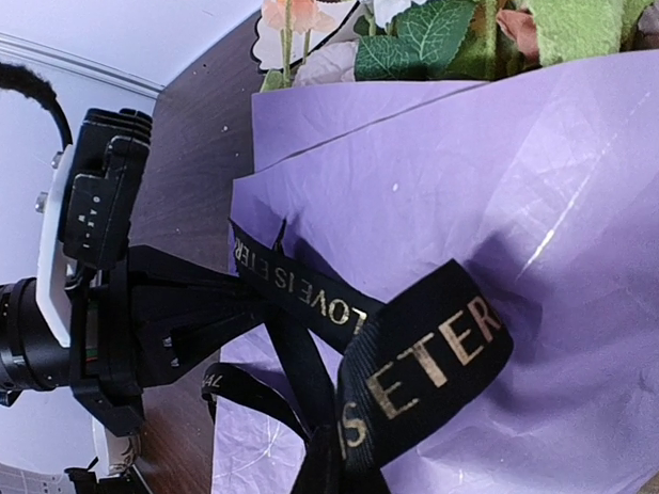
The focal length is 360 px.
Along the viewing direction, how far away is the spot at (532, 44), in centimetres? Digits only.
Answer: 8.8
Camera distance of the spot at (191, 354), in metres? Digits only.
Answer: 0.179
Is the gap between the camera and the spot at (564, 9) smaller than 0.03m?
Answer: no
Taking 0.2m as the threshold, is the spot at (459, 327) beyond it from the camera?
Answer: no
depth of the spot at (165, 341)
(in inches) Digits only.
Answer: 6.0
